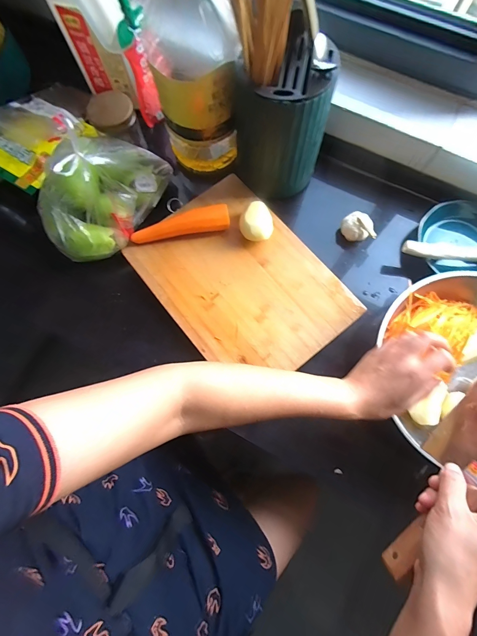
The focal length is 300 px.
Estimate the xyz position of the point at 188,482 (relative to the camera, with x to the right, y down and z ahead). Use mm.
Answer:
(-92, 299, 554)

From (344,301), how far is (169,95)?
0.456 metres

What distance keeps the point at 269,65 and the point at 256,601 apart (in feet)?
2.625

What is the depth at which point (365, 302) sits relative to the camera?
1.856 feet

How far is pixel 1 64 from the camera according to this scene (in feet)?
2.097

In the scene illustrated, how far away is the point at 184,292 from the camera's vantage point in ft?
1.764

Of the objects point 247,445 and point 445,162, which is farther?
point 247,445

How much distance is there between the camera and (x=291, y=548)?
585 millimetres

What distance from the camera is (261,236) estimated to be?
0.543 meters

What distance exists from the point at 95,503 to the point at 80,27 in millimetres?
783

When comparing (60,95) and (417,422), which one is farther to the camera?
(60,95)

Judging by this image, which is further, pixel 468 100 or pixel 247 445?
pixel 247 445

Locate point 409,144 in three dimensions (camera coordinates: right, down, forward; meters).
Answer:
(0.313, -0.319, 0.559)

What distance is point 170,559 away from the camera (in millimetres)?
416

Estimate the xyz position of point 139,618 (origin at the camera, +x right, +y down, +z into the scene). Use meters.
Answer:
(-0.110, 0.333, 0.338)

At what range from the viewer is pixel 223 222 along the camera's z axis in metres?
0.546

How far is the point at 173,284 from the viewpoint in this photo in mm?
540

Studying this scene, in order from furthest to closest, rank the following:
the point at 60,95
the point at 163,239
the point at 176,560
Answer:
1. the point at 60,95
2. the point at 163,239
3. the point at 176,560

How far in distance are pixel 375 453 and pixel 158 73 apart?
2.815ft

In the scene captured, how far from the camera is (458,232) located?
58.6cm

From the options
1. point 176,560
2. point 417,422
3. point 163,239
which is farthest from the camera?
point 163,239

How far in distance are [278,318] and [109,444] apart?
1.178ft

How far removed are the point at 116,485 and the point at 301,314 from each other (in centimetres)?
39.8
